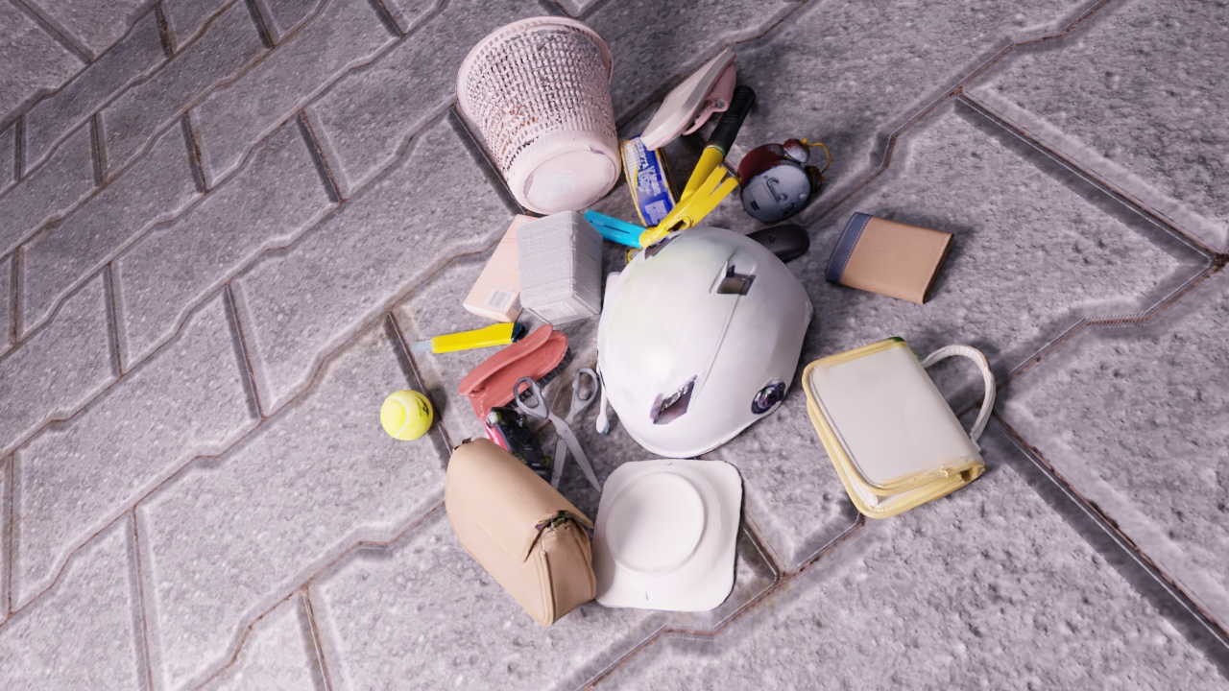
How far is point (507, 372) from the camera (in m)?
1.053
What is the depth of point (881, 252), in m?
0.939
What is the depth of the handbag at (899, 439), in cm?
84.4
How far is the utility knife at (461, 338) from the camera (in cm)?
119.2
